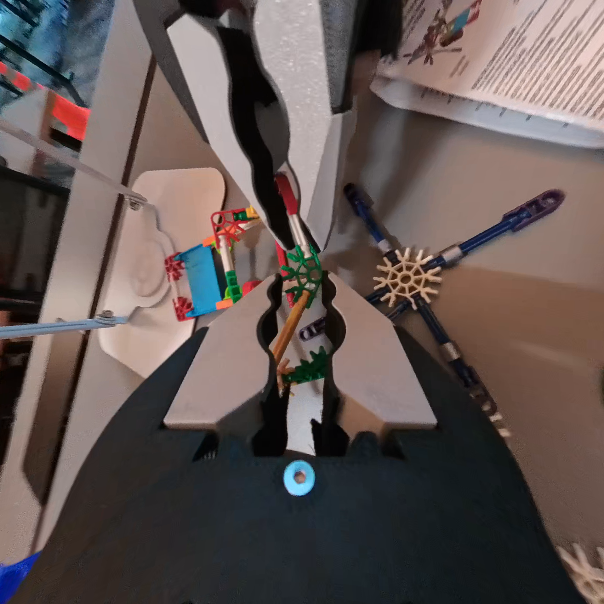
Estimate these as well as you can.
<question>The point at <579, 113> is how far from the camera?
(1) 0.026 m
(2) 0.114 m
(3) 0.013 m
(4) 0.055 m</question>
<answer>(2) 0.114 m</answer>
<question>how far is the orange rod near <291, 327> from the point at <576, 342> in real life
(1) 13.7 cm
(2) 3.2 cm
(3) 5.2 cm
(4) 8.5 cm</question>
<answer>(1) 13.7 cm</answer>
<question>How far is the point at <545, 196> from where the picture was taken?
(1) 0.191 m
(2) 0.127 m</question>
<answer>(2) 0.127 m</answer>
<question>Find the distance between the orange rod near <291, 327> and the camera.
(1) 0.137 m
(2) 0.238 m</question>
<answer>(1) 0.137 m</answer>
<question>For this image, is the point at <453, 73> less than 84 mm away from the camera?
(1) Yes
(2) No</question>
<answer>(2) No</answer>
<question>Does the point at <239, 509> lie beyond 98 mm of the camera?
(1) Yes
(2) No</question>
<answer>(2) No</answer>
